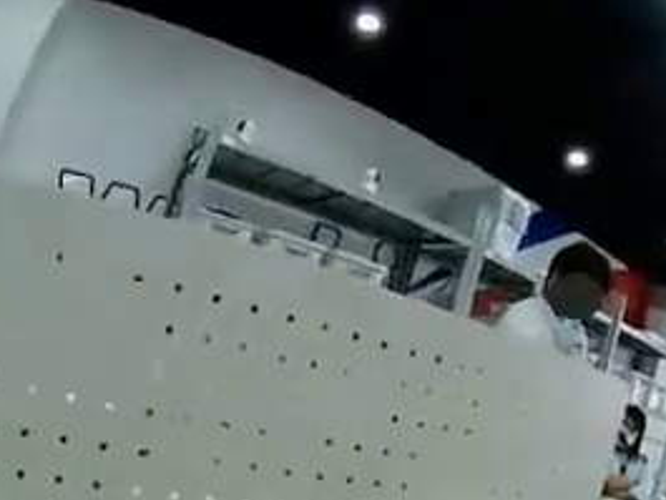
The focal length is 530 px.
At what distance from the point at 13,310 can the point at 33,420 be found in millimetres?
66

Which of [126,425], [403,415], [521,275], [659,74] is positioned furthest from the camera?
[521,275]

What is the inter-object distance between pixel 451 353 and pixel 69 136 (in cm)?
262.5

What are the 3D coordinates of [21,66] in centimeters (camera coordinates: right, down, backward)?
(-146.9, -96.5, -212.1)

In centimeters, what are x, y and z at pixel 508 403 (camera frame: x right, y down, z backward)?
(15.6, 13.2, -43.8)

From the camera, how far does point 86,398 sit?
0.288 metres

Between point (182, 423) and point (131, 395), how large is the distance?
3.8 centimetres

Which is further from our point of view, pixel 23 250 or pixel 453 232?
pixel 453 232

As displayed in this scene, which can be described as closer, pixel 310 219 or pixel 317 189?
pixel 317 189

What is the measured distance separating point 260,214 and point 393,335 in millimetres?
2576

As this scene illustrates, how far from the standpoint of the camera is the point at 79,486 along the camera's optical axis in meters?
0.280

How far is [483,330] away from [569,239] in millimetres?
4229

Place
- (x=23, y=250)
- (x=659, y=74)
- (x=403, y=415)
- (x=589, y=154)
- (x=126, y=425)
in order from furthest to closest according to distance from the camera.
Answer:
(x=589, y=154), (x=659, y=74), (x=403, y=415), (x=126, y=425), (x=23, y=250)

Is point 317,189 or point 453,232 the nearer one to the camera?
point 317,189

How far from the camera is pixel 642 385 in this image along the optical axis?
3.714 m

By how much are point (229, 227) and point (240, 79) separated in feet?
3.630

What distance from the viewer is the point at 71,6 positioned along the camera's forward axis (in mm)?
2459

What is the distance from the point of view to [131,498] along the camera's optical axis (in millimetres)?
294

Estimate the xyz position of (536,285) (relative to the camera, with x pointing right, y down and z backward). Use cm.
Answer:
(126.9, 18.7, -317.4)

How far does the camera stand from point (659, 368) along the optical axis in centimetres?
418.7

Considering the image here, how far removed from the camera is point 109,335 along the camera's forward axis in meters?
0.298

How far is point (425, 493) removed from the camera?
0.394 m

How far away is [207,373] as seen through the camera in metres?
0.324
